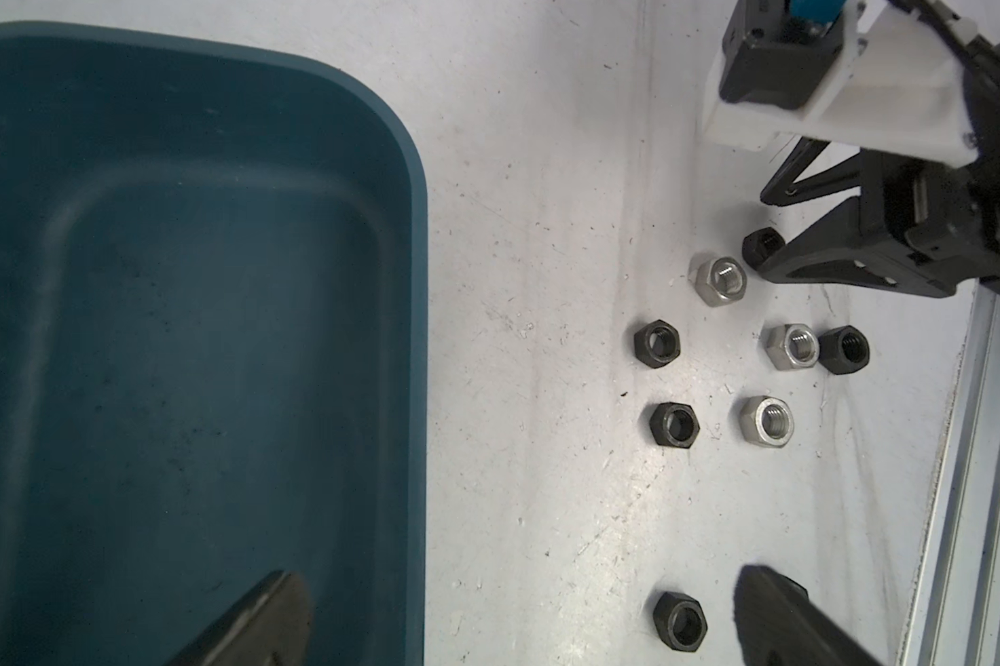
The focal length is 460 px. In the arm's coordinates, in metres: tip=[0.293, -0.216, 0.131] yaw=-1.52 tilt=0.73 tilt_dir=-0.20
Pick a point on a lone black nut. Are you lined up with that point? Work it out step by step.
Lone black nut: at (679, 621)
Spot straight below the gripper: (449, 511)
Error right in the picture ≈ 0.108 m
Error up in the picture ≈ -0.049 m
Picture right, in the arm's axes = (cos(yaw), sin(yaw)) = (cos(-1.52), sin(-1.52)) = (0.051, -0.999)
Picture up, in the arm's axes = (-sin(yaw), cos(yaw)) = (0.999, 0.051)
Move = error right × picture right + error up × picture up = 0.108 × (0.051, -0.999) + (-0.049) × (0.999, 0.051) = (-0.043, -0.110) m
Goal = tip + move = (0.293, -0.216) + (-0.043, -0.110) = (0.250, -0.326) m
Distance to move = √((-0.043)² + (-0.110)²) = 0.118 m
Lined up (within 0.02 m)? 0.118 ≥ 0.02, so no
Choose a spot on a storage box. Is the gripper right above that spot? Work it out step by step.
Storage box: at (150, 341)
Spot straight below the gripper: (449, 511)
Error right in the picture ≈ -0.125 m
Error up in the picture ≈ 0.065 m
Picture right, in the arm's axes = (cos(yaw), sin(yaw)) = (cos(-1.52), sin(-1.52)) = (0.051, -0.999)
Picture up, in the arm's axes = (-sin(yaw), cos(yaw)) = (0.999, 0.051)
Move = error right × picture right + error up × picture up = -0.125 × (0.051, -0.999) + 0.065 × (0.999, 0.051) = (0.059, 0.128) m
Goal = tip + move = (0.293, -0.216) + (0.059, 0.128) = (0.352, -0.088) m
Distance to move = √(0.059² + 0.128²) = 0.141 m
Lined up (within 0.02 m)? 0.141 ≥ 0.02, so no
